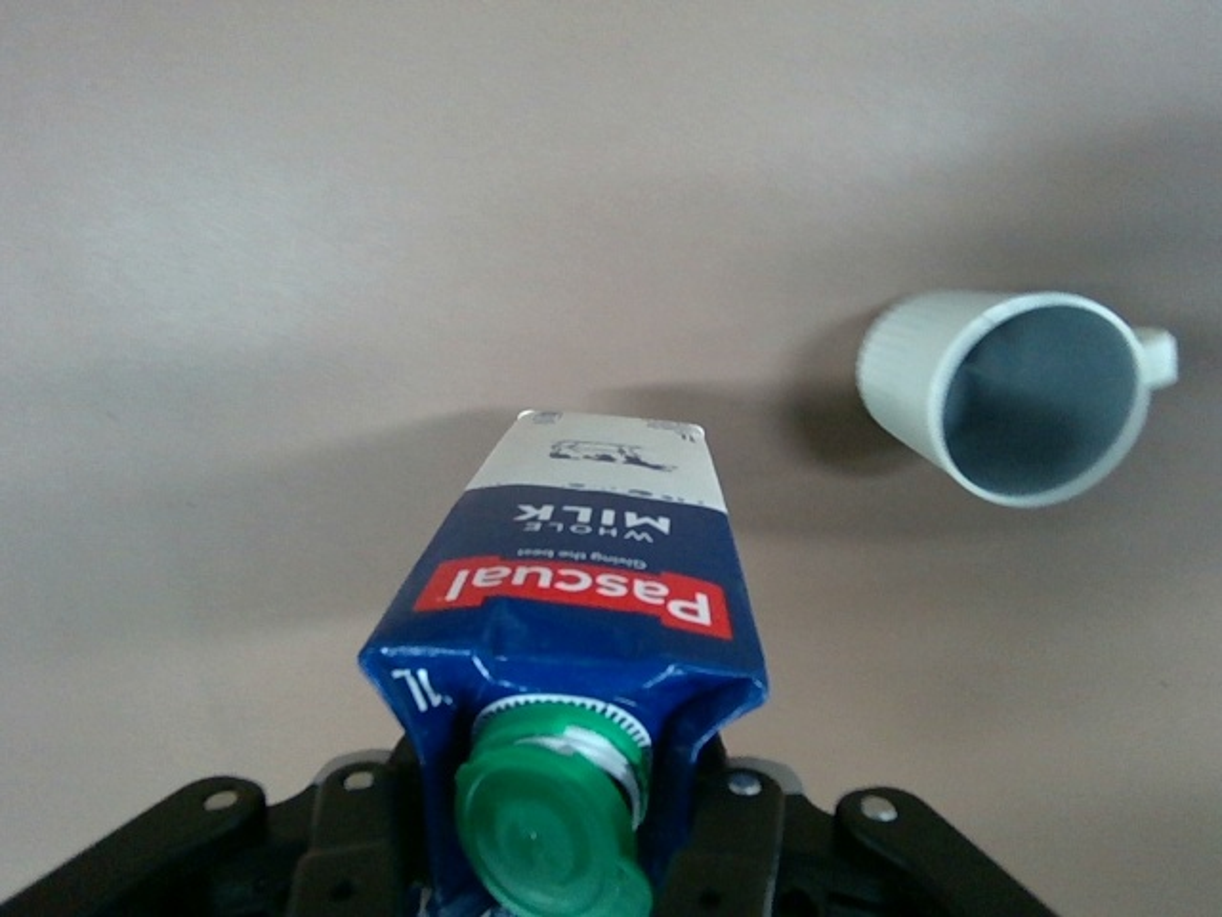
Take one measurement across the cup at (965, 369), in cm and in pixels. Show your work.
Real size: about 12.2 cm
Opposite edges: (870, 330), (1134, 439)
Size in pixels = sqrt((1134 - 870)^2 + (439 - 330)^2) = 286 px
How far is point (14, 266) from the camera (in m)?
0.352
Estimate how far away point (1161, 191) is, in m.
0.352
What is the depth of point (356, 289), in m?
0.358
